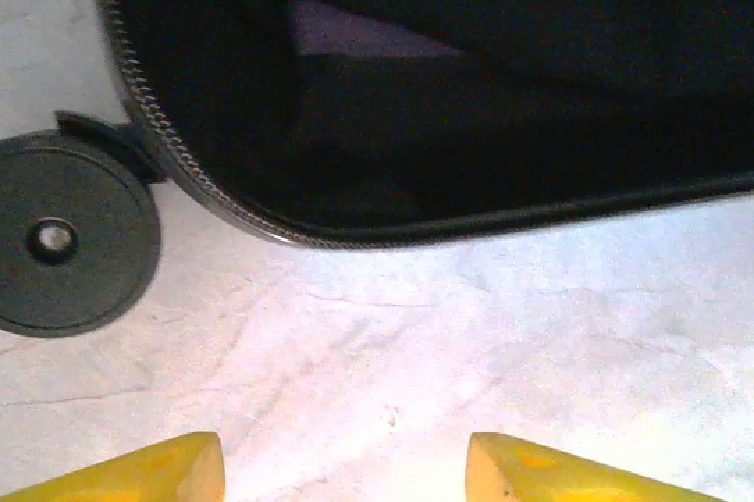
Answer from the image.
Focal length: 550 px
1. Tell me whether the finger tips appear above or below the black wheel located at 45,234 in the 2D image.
Below
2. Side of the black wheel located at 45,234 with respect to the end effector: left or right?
Left
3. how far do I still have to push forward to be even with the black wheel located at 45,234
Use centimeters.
7 centimeters
